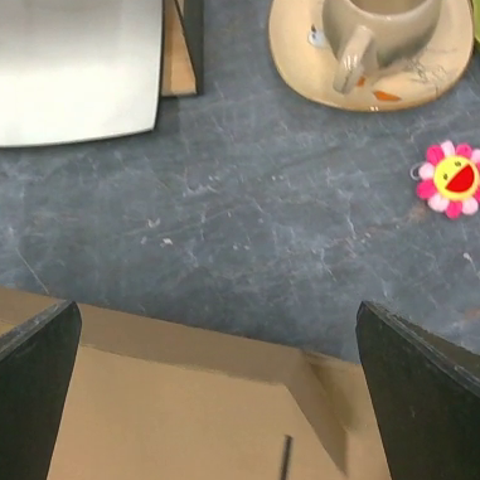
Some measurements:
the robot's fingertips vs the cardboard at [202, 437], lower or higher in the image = higher
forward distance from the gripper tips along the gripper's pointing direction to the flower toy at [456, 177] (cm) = 24.0
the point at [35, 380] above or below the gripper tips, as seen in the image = below
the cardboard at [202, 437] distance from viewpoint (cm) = 34.1
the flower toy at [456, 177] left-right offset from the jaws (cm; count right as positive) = 20.7
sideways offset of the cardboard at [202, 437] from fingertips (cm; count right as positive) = -1.2
